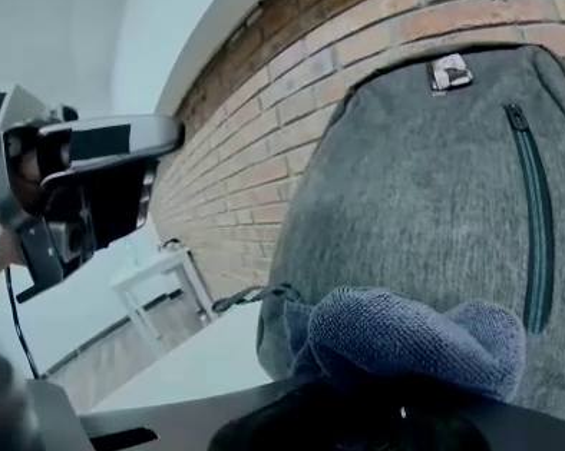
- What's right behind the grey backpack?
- A brick wall
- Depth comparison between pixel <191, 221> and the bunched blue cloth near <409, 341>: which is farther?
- pixel <191, 221>
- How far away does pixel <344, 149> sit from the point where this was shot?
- 20.7 centimeters
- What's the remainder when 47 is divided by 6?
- 5
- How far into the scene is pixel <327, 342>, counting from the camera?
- 8.2 centimeters
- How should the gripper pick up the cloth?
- Pinch a raised fold and lift
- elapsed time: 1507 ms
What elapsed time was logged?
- 1507 ms
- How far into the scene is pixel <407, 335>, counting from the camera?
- 6.2 centimeters
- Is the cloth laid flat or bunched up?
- Bunched up
